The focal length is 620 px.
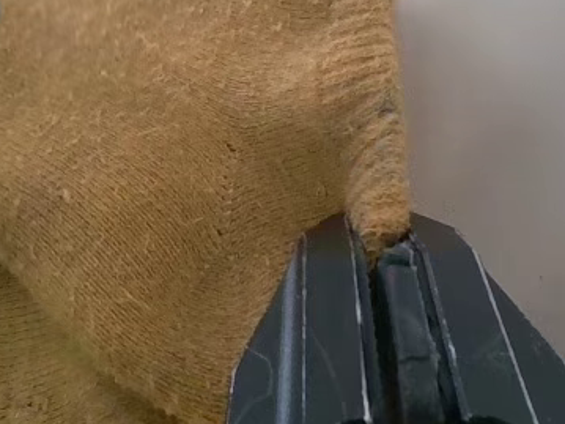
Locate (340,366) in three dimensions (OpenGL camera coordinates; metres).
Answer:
(0.006, -0.015, -0.062)

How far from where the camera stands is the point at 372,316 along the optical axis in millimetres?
68

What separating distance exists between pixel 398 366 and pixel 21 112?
0.088m

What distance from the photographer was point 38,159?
111 mm

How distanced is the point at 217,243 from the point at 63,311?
27mm

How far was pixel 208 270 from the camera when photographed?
100 millimetres

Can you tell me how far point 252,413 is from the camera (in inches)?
2.39

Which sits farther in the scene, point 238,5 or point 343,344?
point 238,5

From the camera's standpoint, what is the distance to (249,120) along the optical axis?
10.4 cm

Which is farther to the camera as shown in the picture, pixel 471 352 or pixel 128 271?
pixel 128 271

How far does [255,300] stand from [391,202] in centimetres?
2.7

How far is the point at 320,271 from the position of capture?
74mm

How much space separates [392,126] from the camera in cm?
9.1

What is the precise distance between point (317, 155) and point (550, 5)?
0.065 meters

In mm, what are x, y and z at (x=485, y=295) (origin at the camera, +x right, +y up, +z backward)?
(23, -9, -69)

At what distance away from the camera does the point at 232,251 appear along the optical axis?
0.330 ft

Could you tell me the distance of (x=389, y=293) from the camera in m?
0.071

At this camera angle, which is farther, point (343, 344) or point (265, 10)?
point (265, 10)

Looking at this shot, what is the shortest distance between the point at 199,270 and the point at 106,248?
0.051 feet

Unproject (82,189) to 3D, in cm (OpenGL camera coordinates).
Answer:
(-3.4, 0.4, -10.6)

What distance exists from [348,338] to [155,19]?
77 mm
